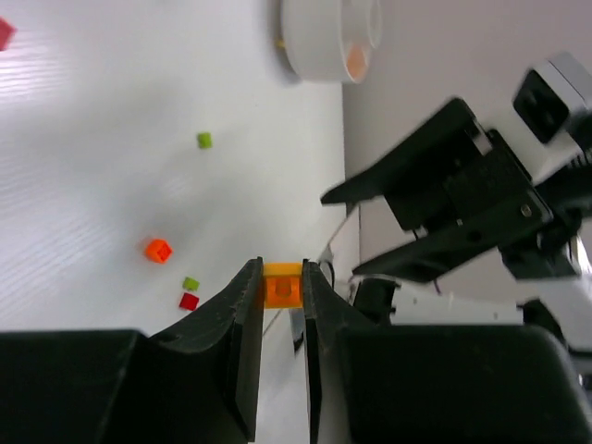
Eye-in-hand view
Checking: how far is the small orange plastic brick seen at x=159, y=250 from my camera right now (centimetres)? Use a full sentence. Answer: From the lens, the small orange plastic brick seen at x=159, y=250 is about 32.9 centimetres away.
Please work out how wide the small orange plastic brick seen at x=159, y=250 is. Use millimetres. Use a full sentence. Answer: The span of the small orange plastic brick seen at x=159, y=250 from edge to edge is 21 millimetres.
